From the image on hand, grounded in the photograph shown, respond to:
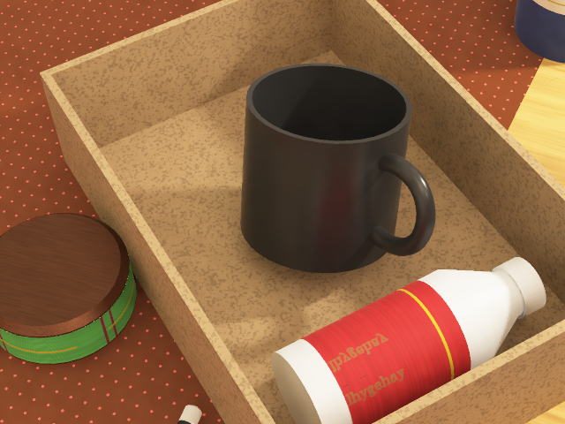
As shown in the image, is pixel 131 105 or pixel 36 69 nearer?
pixel 131 105

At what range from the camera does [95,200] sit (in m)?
0.659

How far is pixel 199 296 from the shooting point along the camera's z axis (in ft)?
2.065

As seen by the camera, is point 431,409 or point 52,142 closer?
point 431,409

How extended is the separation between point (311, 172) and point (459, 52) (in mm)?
230

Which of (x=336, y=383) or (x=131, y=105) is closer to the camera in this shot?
(x=336, y=383)

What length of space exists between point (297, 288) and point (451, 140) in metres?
0.127

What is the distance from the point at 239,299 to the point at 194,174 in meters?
0.101

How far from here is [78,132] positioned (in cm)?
61.7

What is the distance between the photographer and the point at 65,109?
62.9 centimetres

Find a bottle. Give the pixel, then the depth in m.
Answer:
(404,344), 0.540 m

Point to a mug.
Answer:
[328, 181]

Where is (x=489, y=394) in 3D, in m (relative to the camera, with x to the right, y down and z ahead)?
(0.097, 0.085, 0.522)

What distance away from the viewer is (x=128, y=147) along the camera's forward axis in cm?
70.8

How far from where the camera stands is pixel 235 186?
68.2 centimetres

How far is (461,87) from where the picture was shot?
24.60 inches

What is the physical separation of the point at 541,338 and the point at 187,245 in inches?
8.94

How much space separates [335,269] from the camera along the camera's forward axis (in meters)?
0.605

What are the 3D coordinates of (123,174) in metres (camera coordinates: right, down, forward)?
(-0.099, -0.023, 0.693)
